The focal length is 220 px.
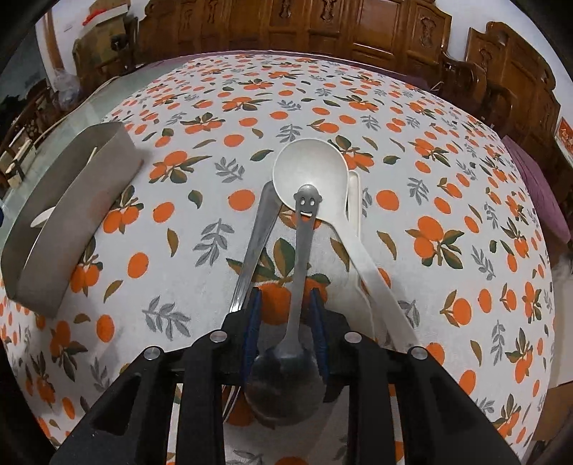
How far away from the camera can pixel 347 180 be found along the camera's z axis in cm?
14.9

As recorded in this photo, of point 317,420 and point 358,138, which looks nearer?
point 317,420

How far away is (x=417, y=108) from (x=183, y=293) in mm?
417

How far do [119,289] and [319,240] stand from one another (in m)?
0.153

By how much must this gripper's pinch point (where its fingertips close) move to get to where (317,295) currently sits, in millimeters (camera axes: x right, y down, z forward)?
(16, -8, -15)

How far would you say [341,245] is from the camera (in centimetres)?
14.7

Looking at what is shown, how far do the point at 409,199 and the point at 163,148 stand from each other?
26.0cm

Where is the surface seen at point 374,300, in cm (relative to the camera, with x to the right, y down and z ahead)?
(5.6, 3.7, 12.6)

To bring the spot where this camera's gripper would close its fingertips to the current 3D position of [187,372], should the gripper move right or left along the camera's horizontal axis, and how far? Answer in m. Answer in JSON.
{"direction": "left", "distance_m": 0.032}

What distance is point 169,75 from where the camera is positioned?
14.76 inches

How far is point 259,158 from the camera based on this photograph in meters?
0.190

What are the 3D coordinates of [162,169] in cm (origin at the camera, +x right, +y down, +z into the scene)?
(-12.3, -7.2, 18.9)

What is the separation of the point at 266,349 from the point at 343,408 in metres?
0.059

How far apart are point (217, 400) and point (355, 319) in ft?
0.311

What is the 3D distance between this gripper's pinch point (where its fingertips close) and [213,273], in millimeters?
51

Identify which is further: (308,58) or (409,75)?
(409,75)

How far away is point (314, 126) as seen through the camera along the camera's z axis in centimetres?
22.0

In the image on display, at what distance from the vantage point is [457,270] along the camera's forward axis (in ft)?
0.447

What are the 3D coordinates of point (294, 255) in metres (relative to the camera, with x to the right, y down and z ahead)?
(0.006, 0.009, 0.144)

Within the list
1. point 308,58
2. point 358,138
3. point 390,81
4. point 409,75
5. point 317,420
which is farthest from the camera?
point 409,75

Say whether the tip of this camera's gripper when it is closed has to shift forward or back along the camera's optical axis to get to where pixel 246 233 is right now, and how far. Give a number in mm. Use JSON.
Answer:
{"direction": "forward", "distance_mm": 23}

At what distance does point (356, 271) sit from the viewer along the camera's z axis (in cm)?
13.8

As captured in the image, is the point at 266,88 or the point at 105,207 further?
the point at 266,88

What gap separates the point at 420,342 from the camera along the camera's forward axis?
0.111m

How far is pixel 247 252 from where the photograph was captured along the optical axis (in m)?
0.143

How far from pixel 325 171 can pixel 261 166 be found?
6.0 centimetres

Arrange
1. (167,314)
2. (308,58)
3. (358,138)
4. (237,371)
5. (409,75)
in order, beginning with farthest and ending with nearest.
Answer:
(409,75) → (308,58) → (358,138) → (167,314) → (237,371)
